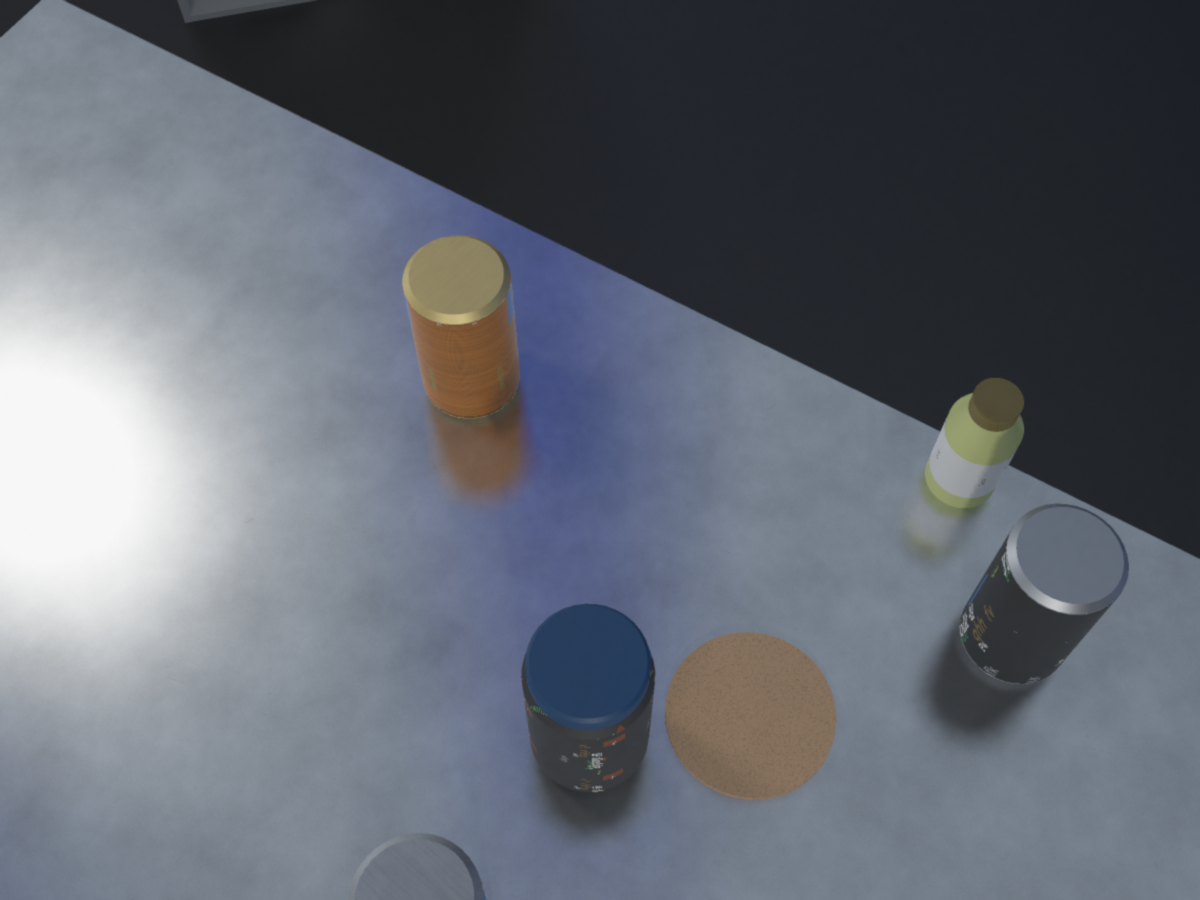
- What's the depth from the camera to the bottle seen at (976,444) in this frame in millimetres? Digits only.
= 846
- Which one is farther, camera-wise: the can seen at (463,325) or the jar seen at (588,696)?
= can
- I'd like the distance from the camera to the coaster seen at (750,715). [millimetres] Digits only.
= 839
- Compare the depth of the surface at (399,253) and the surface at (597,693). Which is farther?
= surface at (399,253)
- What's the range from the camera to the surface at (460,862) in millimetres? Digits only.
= 682
